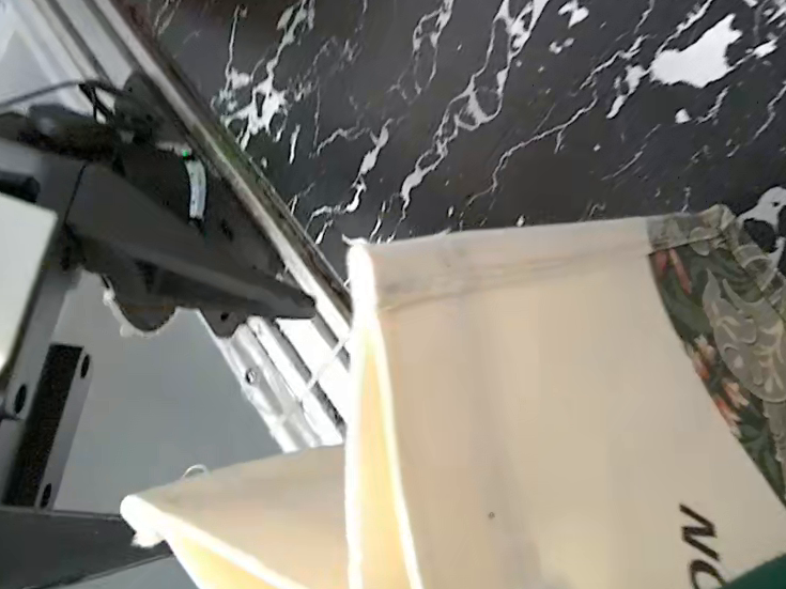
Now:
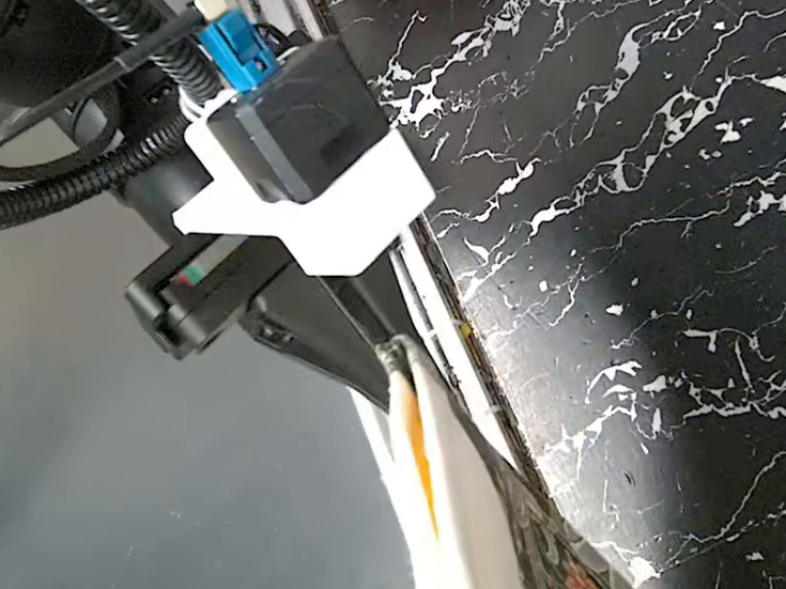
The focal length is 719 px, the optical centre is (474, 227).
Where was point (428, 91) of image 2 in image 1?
[268, 88]
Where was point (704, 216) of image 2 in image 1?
[573, 119]
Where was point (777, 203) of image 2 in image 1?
[648, 74]
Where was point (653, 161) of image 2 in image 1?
[505, 77]
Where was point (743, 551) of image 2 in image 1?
hidden
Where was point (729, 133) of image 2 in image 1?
[576, 12]
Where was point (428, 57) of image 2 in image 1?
[259, 51]
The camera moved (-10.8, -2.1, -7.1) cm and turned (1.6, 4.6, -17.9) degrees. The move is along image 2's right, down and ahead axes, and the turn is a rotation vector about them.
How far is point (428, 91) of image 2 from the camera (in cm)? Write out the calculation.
In image 1: (268, 88)
Lens distortion: small, but non-square pixels can throw off triangulation
Estimated depth: about 53.8 cm
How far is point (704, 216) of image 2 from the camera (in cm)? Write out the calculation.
In image 1: (573, 119)
Lens distortion: small
Without the rotation = (573, 119) rotated by (-1.6, -4.6, 17.9) degrees = (540, 166)
Parallax in x = 540 - 704 = -164 px
Pixels from centre = 540 - 474 = 66 px
Depth = (focal length * move right - pixels from centre * move ahead) / parallax = (719 * (-10.8) - 66 * (-7.1)) / (-164) = (-7765.2 - (-468.6)) / (-164) = -7296.6 / (-164) = 44.5 cm
